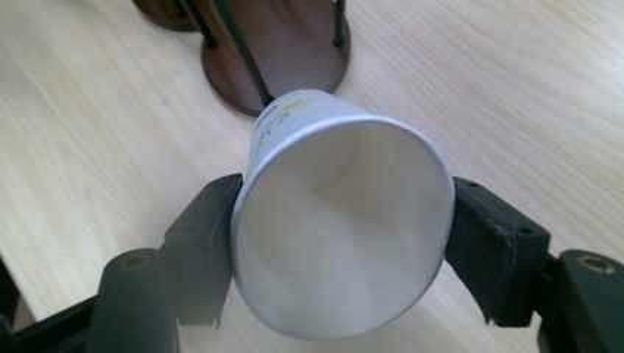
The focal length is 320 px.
Input: Depth-wise, which is further back, the point at x=119, y=191 or the paper cup located at x=342, y=227?
Output: the point at x=119, y=191
Input: How far is the point at x=336, y=324 from me, looking through this camera?
Output: 0.090 m
Input: How far off is the point at x=555, y=155 from whoever took this picture?
Output: 0.202 m
Input: Quick sanity check: the point at x=381, y=225 more than 0.3 m out from the camera? Reply YES or NO.
Output: NO
Input: Is the point at x=455, y=115 in front of the point at x=418, y=149, as seen from the camera? Reply YES or NO.
Output: NO
Input: camera to the point at x=558, y=102 distance pls
Output: 0.210 m
